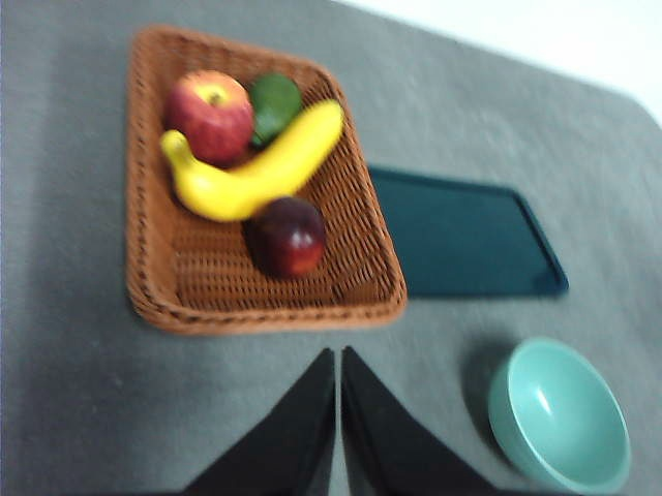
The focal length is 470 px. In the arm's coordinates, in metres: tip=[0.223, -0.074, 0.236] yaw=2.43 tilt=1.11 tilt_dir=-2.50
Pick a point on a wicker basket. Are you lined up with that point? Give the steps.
Wicker basket: at (155, 300)
Going straight down, the gripper lands: below the image
Error right in the image ≈ -0.055 m
Error up in the image ≈ 0.098 m
Image right, in the arm's axes = (cos(yaw), sin(yaw)) = (cos(2.43), sin(2.43)) = (-0.757, 0.653)
Image up, in the arm's axes = (-sin(yaw), cos(yaw)) = (-0.653, -0.757)
Move = error right × image right + error up × image up = -0.055 × (-0.757, 0.653) + 0.098 × (-0.653, -0.757) = (-0.022, -0.110) m
Goal = tip + move = (0.223, -0.074) + (-0.022, -0.110) = (0.201, -0.184) m
Length of the move = √((-0.022)² + (-0.110)²) = 0.112 m
Lined up (within 0.02 m)? 0.112 ≥ 0.02, so no
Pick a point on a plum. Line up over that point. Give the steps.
Plum: at (290, 235)
Going straight down, the gripper lands: below the image
Error right in the image ≈ 0.020 m
Error up in the image ≈ 0.172 m
Image right, in the arm's axes = (cos(yaw), sin(yaw)) = (cos(2.43), sin(2.43)) = (-0.757, 0.653)
Image up, in the arm's axes = (-sin(yaw), cos(yaw)) = (-0.653, -0.757)
Move = error right × image right + error up × image up = 0.020 × (-0.757, 0.653) + 0.172 × (-0.653, -0.757) = (-0.127, -0.117) m
Goal = tip + move = (0.223, -0.074) + (-0.127, -0.117) = (0.096, -0.191) m
Length of the move = √((-0.127)² + (-0.117)²) = 0.173 m
Lined up before the move (within 0.02 m)? 0.173 ≥ 0.02, so no
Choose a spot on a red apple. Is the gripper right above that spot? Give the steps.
Red apple: at (206, 114)
Going straight down, the gripper lands: below the image
Error right in the image ≈ -0.057 m
Error up in the image ≈ 0.253 m
Image right, in the arm's axes = (cos(yaw), sin(yaw)) = (cos(2.43), sin(2.43)) = (-0.757, 0.653)
Image up, in the arm's axes = (-sin(yaw), cos(yaw)) = (-0.653, -0.757)
Move = error right × image right + error up × image up = -0.057 × (-0.757, 0.653) + 0.253 × (-0.653, -0.757) = (-0.122, -0.229) m
Goal = tip + move = (0.223, -0.074) + (-0.122, -0.229) = (0.101, -0.303) m
Length of the move = √((-0.122)² + (-0.229)²) = 0.259 m
Lined up (within 0.02 m)? 0.259 ≥ 0.02, so no
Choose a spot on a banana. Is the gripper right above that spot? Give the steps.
Banana: at (259, 171)
Going straight down, the gripper lands: below the image
Error right in the image ≈ -0.008 m
Error up in the image ≈ 0.237 m
Image right, in the arm's axes = (cos(yaw), sin(yaw)) = (cos(2.43), sin(2.43)) = (-0.757, 0.653)
Image up, in the arm's axes = (-sin(yaw), cos(yaw)) = (-0.653, -0.757)
Move = error right × image right + error up × image up = -0.008 × (-0.757, 0.653) + 0.237 × (-0.653, -0.757) = (-0.149, -0.185) m
Goal = tip + move = (0.223, -0.074) + (-0.149, -0.185) = (0.074, -0.259) m
Length of the move = √((-0.149)² + (-0.185)²) = 0.238 m
Lined up (within 0.02 m)? 0.238 ≥ 0.02, so no
